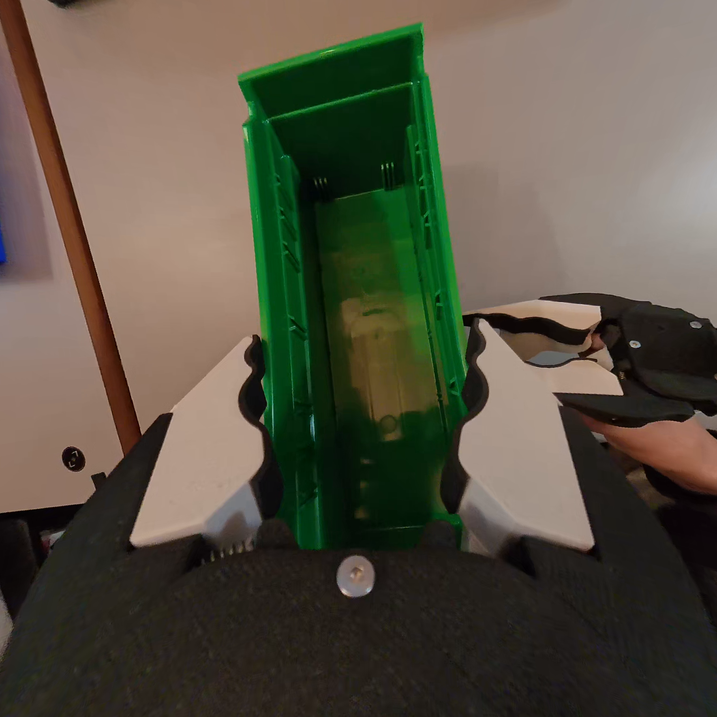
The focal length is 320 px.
deeper of the white wall near (557, 145) and the brown wooden pole near (64, 227) = the brown wooden pole
depth to pixel (517, 391) = 0.094m
pixel (520, 196) distance from viewpoint = 0.320m
farther from lens, pixel (337, 400) or pixel (672, 231) = pixel (672, 231)
which farther pixel (563, 442) or pixel (4, 272) = pixel (4, 272)
pixel (437, 426) depth estimate = 0.225m
distance from the white wall near (557, 145) to pixel (563, 442) = 0.357m
